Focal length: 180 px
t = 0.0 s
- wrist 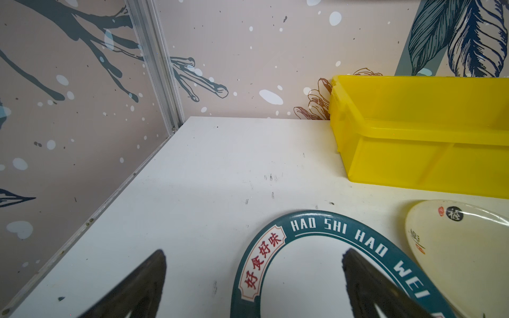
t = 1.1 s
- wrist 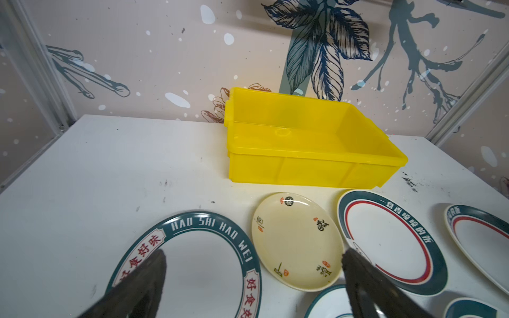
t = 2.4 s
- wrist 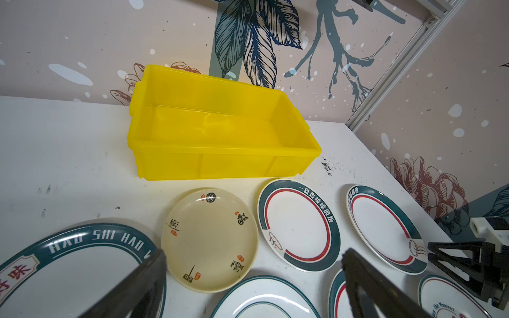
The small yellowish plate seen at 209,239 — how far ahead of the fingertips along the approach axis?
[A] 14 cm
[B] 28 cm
[A] 14 cm
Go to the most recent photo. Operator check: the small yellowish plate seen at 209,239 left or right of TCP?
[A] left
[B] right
[A] left
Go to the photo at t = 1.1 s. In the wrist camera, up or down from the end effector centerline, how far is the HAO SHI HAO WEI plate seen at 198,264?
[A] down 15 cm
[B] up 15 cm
[A] down 15 cm
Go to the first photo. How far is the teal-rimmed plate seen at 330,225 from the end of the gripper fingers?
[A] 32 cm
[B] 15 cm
[B] 15 cm
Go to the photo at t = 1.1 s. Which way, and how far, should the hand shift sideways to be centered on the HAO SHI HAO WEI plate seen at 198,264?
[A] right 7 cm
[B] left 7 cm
[B] left 7 cm
